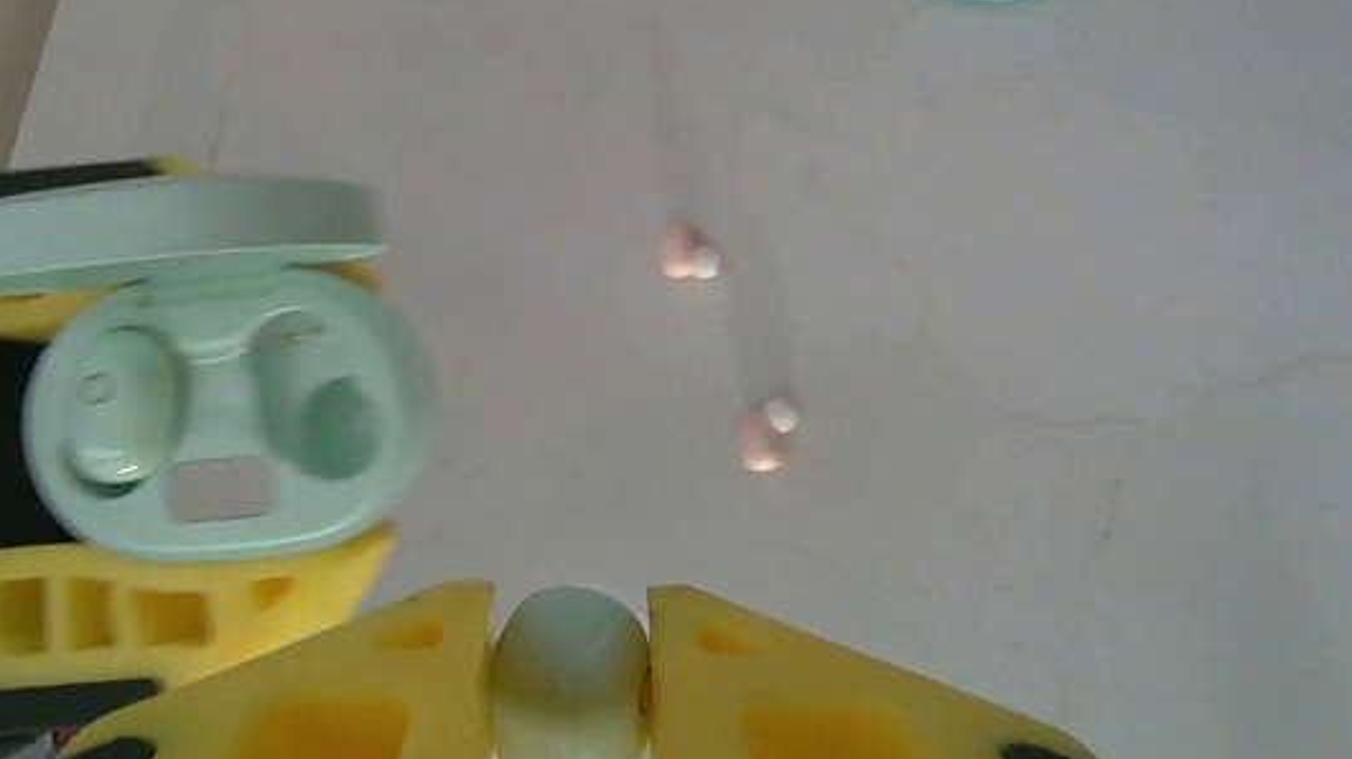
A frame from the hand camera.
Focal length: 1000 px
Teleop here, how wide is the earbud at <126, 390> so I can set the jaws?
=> 0.6 inches
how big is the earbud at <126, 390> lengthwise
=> 0.9 inches
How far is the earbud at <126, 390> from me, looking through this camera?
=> 5.4 inches
